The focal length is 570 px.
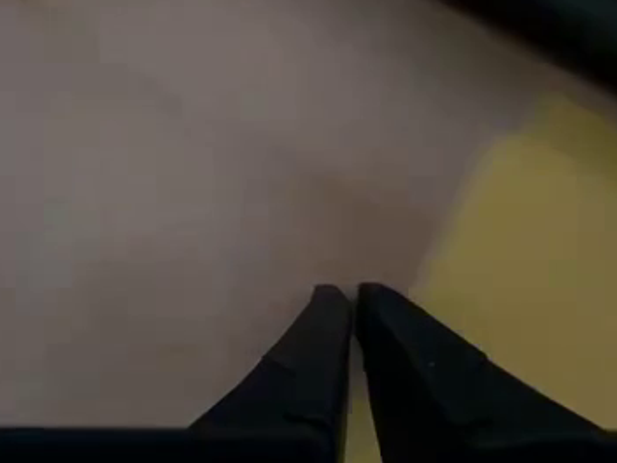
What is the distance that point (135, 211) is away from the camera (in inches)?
4.03

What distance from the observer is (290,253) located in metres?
0.10

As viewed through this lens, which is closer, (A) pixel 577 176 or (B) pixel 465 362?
(B) pixel 465 362

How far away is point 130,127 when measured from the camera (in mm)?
102

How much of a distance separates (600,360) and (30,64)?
0.12 meters

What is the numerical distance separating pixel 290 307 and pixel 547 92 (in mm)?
59

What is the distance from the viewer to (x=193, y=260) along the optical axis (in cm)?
10.3

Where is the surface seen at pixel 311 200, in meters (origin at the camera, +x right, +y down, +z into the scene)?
(0.000, -0.006, 0.101)

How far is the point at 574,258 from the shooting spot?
100 millimetres

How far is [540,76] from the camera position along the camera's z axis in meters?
0.10

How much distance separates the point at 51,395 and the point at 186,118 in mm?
57

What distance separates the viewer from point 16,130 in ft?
0.34

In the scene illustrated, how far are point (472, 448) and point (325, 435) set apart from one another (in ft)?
0.05

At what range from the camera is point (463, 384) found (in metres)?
0.07

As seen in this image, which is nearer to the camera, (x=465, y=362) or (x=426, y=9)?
(x=465, y=362)

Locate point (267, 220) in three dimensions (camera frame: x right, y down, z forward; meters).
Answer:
(-0.007, -0.002, 0.102)

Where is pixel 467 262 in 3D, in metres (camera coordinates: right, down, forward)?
(0.028, 0.005, 0.101)

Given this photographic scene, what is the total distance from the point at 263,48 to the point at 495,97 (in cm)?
4.1

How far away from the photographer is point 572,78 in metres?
0.10

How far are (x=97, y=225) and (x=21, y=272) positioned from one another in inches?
0.66

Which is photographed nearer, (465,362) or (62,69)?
(465,362)
